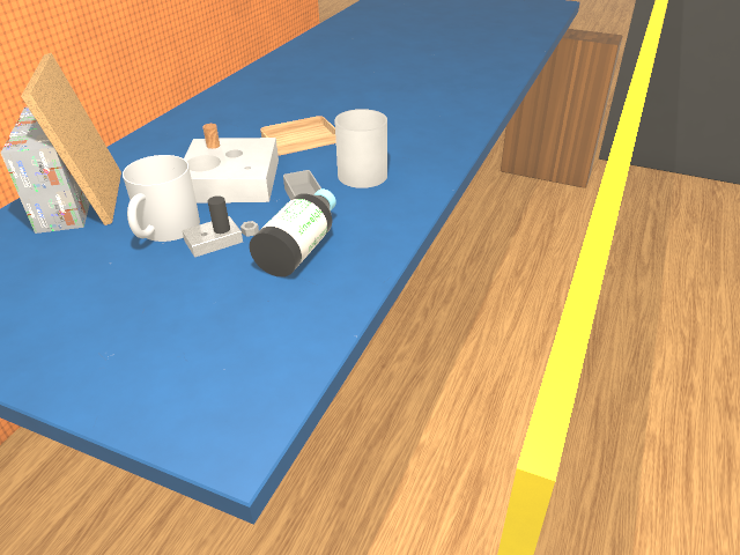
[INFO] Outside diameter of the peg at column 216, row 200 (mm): 21
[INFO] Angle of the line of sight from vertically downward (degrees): 52
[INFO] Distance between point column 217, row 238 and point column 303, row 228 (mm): 120
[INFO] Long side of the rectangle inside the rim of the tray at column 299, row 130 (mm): 108
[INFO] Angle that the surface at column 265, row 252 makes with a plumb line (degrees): 0
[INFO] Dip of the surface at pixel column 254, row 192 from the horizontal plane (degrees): 90
